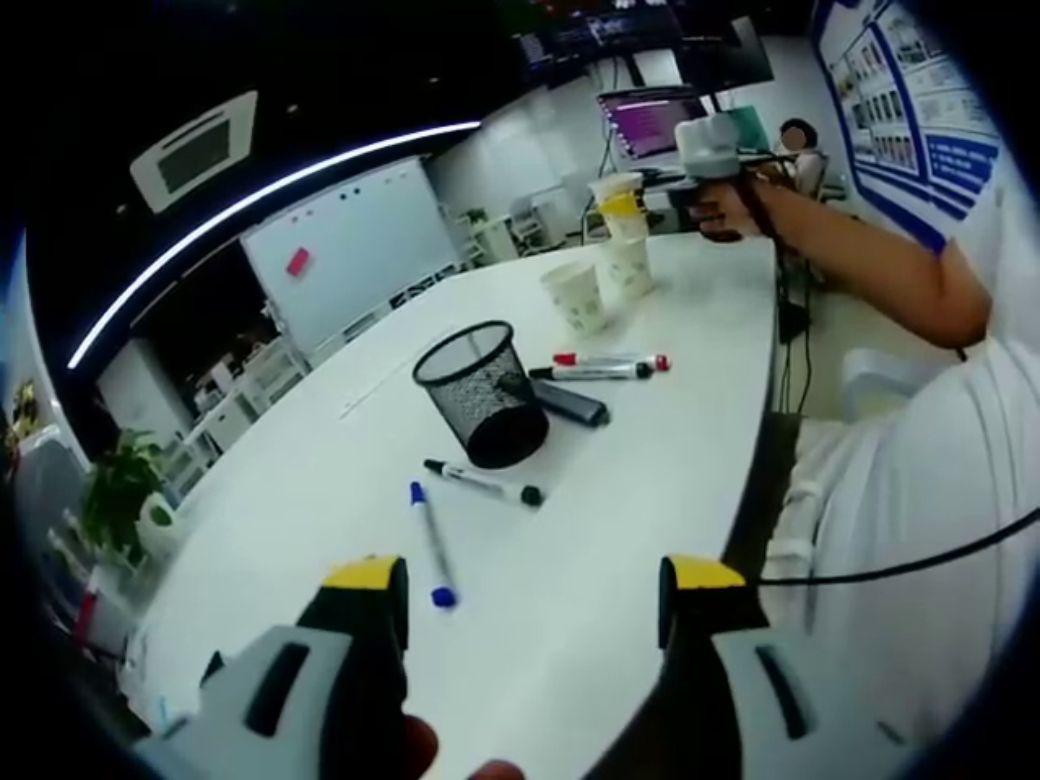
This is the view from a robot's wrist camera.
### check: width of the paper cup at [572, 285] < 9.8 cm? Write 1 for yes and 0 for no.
1

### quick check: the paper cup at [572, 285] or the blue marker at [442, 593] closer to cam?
I'd say the blue marker.

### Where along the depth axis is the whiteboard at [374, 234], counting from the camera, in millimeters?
Roughly 1248 mm.

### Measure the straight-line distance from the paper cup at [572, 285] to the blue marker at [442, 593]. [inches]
Approximately 13.3 in.

